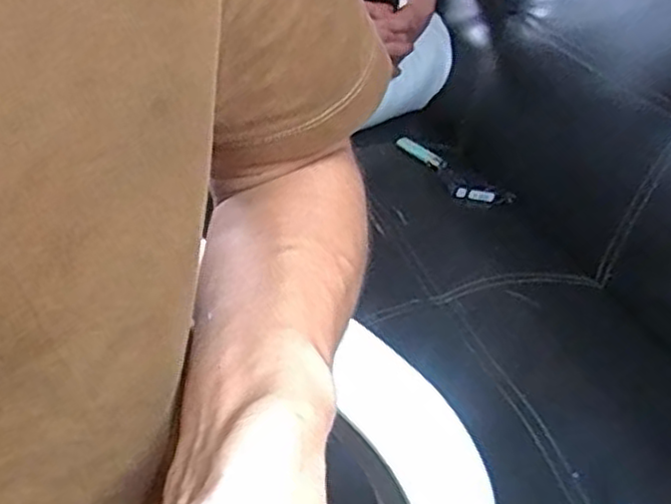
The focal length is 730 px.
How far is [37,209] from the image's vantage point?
0.690 feet

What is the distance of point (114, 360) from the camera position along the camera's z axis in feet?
0.826

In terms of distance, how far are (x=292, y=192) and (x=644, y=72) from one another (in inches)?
27.31

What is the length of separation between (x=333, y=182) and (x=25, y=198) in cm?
17.6

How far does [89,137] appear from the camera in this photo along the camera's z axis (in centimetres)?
21.7

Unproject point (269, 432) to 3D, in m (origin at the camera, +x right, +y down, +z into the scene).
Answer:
(-0.019, 0.051, 0.207)

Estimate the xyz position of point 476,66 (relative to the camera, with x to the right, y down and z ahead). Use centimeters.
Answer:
(23.0, -30.9, 122.1)

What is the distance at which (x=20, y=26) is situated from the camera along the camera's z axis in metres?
0.185

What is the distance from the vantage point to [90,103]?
0.697 feet

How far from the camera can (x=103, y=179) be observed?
228 mm

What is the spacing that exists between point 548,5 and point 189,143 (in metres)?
0.951

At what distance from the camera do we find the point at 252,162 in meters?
0.335

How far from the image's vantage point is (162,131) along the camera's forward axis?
0.759 ft

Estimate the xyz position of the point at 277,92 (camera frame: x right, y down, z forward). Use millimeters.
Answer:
(-24, -65, 292)

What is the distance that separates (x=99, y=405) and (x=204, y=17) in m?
0.138

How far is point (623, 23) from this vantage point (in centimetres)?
93.3
